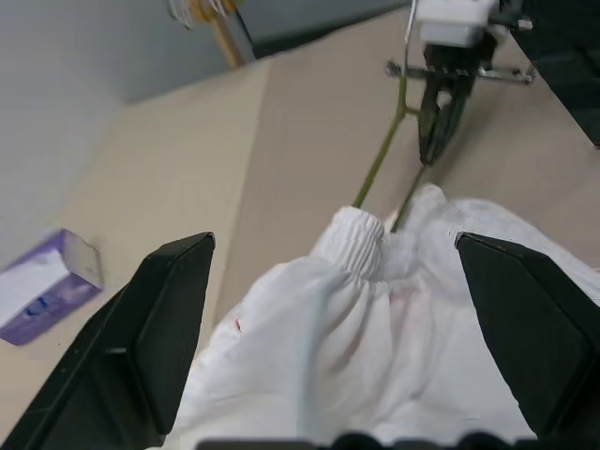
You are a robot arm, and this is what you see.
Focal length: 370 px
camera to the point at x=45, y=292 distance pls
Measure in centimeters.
41.8cm
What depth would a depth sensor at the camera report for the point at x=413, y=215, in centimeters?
32.2cm
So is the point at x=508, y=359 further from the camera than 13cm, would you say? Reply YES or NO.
NO
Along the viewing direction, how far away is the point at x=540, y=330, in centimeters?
6.9cm
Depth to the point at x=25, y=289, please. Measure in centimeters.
41.9cm
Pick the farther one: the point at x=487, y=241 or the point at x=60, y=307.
the point at x=60, y=307
